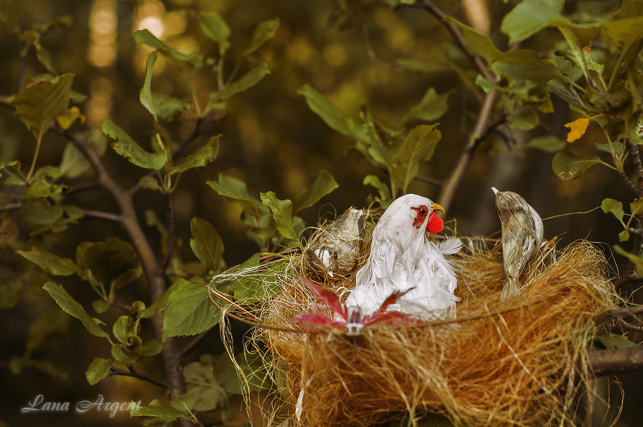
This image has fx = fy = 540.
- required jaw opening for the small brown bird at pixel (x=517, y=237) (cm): 3.3
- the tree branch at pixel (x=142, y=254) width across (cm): 1.6
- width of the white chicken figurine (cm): 9.9
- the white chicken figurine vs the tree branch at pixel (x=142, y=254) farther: tree branch
